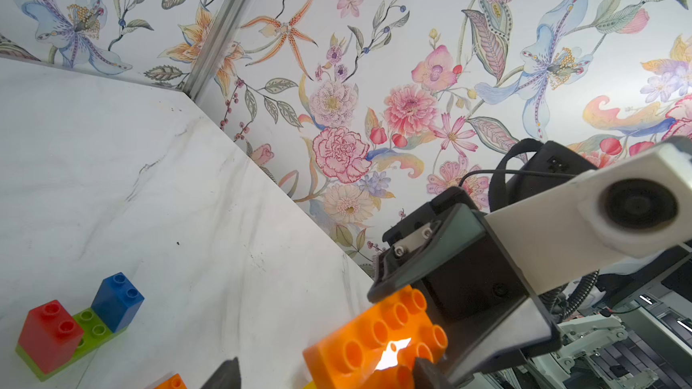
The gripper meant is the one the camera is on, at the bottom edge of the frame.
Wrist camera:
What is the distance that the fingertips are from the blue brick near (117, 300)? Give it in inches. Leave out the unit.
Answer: 8.6
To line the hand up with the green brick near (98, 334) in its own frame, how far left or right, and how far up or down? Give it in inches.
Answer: 7.6 left, then 3.7 down
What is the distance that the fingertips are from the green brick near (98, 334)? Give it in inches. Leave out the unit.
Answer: 9.4
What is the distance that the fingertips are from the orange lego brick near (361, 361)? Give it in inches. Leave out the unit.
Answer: 0.7
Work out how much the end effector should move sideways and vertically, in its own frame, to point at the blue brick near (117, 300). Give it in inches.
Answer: 6.9 left, then 2.7 down
